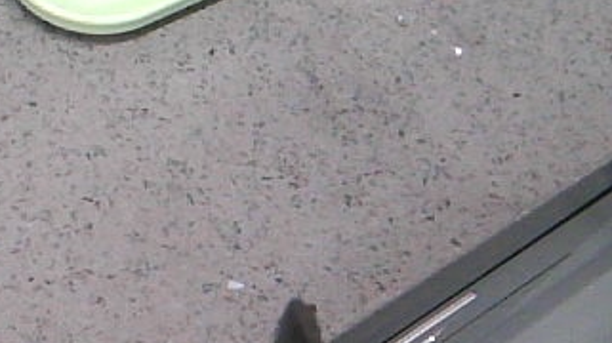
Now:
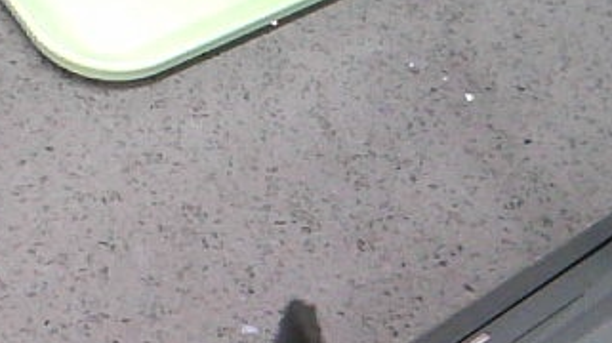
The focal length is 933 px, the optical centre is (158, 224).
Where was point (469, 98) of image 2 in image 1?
[458, 51]
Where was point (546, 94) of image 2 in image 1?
[535, 47]
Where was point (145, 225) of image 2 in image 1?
[131, 181]
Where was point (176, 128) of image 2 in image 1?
[161, 83]
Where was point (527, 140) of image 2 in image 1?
[515, 93]
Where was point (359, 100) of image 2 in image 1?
[347, 53]
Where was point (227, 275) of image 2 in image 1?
[213, 231]
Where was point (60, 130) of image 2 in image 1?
[43, 85]
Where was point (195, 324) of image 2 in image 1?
[181, 280]
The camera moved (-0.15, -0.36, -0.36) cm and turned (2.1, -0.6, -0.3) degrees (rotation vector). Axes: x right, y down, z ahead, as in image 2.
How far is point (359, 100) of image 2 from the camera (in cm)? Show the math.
In image 1: (347, 53)
Lens distortion: small
Corrected for the turn = (347, 53) rotated by (-2.1, 0.6, 0.3) degrees = (357, 89)
Shift in y = 89 - 100 = -11 px
Pixels from centre = 89 - 224 = -135 px
Depth = (focal length * move down - pixels from centre * move ahead) / shift = (933 * (-0.36) - (-135) * (-0.36)) / (-11) = (-335.88 - 48.6) / (-11) = -384.48 / (-11) = 35.0 cm
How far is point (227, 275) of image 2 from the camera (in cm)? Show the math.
In image 1: (213, 231)
Lens distortion: small
Corrected for the turn = (213, 231) rotated by (-2.1, 0.6, 0.3) degrees = (223, 266)
Shift in y = 266 - 275 = -9 px, too small to triangulate
Depth by eye ~ 30.9 cm
